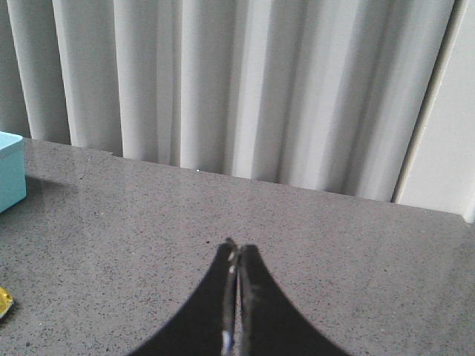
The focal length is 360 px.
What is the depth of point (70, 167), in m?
0.69
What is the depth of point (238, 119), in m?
0.70
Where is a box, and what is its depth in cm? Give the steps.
Pixel: (12, 165)
Opposite edges: (12, 134), (12, 204)
Size in the image = 204 - 134 = 70 px
Actual size ~ 10.7 cm
Distance = focal length * actual size / size in the image = 360 * 10.7 / 70 = 55.0 cm
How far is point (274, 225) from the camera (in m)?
0.59
